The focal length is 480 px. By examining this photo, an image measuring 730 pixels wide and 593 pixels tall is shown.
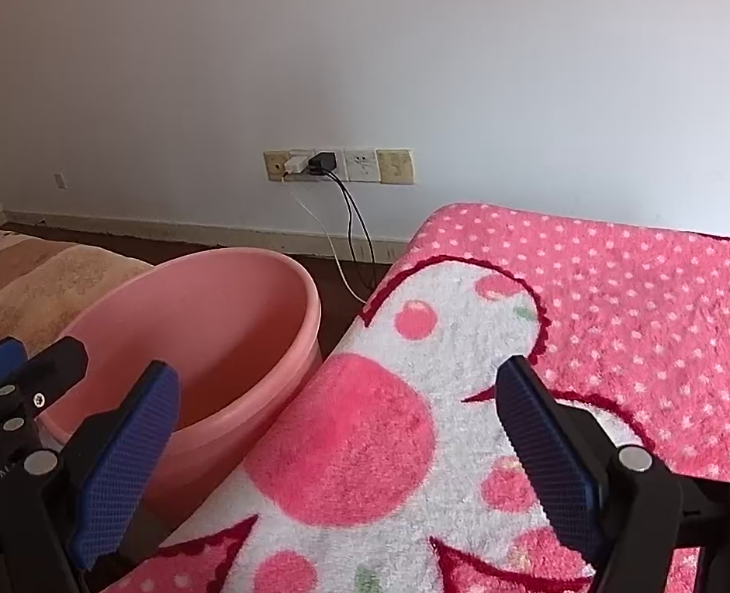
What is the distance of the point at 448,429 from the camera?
24.6 centimetres

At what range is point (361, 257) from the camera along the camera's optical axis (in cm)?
129.3

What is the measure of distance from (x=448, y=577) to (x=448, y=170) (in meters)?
0.968

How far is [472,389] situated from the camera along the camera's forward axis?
0.265 metres

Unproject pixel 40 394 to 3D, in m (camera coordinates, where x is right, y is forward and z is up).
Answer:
(-0.109, 0.134, -0.037)

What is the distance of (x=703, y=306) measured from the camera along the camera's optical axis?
263mm

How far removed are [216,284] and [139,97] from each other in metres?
1.255

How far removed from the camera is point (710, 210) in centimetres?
81.3

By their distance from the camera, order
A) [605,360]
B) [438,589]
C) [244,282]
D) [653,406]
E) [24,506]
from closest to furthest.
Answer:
[24,506]
[438,589]
[653,406]
[605,360]
[244,282]

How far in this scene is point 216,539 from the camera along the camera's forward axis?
0.199m

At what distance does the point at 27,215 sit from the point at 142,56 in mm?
1685

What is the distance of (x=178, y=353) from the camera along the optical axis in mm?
421

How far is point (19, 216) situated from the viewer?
7.649 ft

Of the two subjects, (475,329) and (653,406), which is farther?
(475,329)

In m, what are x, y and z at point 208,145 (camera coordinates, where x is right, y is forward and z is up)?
(-0.465, 1.312, 0.442)

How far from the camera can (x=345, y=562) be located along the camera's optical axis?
0.191 m

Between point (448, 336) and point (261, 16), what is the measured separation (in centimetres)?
101.7

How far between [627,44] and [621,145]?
208mm

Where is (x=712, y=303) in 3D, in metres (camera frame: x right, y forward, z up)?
(0.235, 0.261, -0.013)

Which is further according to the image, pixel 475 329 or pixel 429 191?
pixel 429 191

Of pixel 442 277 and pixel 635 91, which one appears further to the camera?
pixel 635 91

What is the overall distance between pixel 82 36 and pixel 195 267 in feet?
4.839

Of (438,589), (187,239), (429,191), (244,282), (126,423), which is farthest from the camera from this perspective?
(187,239)
